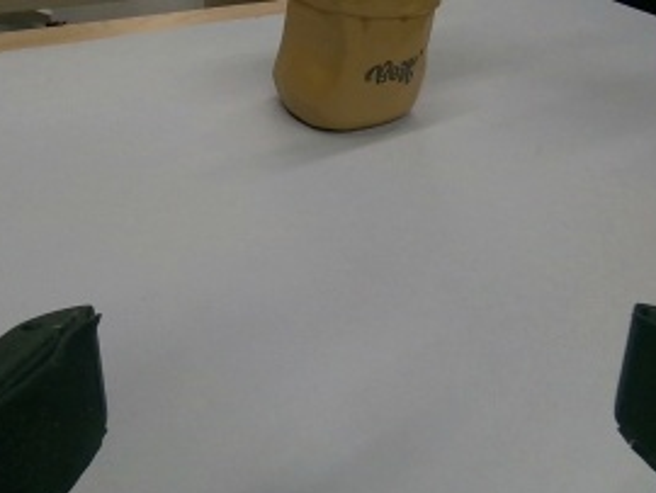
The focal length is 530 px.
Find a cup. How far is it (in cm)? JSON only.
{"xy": [355, 42], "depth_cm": 25.4}
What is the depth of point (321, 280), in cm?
20.1
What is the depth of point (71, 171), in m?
0.240
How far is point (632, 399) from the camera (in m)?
0.085
